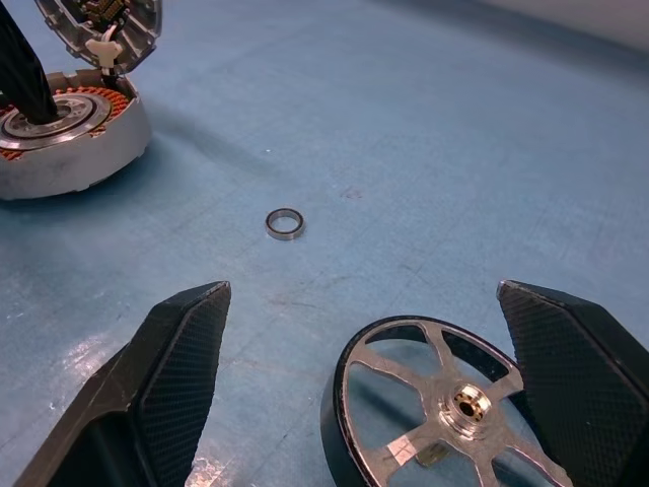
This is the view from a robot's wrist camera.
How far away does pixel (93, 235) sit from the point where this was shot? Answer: roughly 22.1 centimetres
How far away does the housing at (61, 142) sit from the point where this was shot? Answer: roughly 21.2 centimetres
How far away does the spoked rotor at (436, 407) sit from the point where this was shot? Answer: roughly 13.4 centimetres
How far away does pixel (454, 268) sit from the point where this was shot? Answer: roughly 23.2 centimetres
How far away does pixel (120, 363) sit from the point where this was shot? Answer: roughly 6.6 centimetres
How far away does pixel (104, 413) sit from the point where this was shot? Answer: roughly 5.9 centimetres
